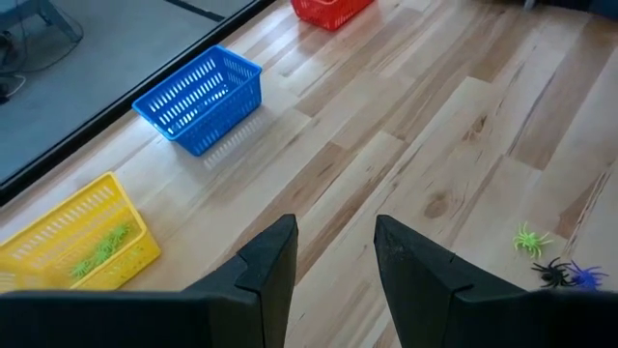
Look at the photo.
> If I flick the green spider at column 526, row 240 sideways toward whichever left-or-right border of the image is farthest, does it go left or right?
left
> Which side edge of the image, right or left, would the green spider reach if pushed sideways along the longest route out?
left
